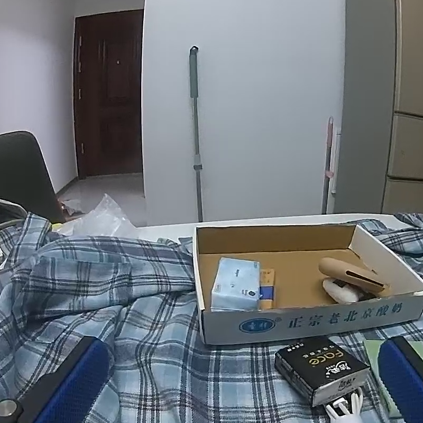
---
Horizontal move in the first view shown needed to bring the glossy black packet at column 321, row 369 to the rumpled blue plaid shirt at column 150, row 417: left.
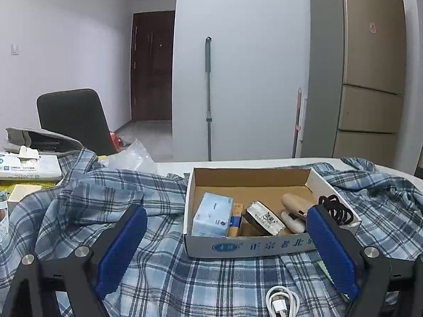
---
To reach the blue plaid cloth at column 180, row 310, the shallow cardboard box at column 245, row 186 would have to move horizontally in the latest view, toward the left.
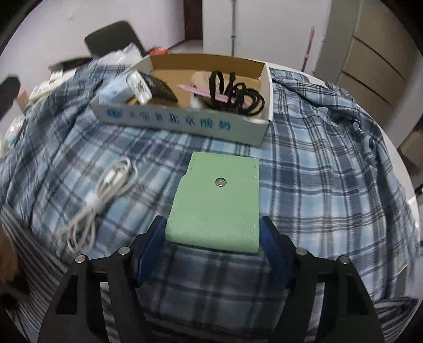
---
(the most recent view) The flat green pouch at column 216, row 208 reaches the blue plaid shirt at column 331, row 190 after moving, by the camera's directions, 131 millimeters right, 10 millimeters up and 20 millimeters forward.
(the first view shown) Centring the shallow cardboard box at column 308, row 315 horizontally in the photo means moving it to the left.
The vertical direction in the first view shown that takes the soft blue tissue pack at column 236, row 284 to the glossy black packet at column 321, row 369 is down.
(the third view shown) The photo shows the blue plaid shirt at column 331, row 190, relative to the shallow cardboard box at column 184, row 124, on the right.
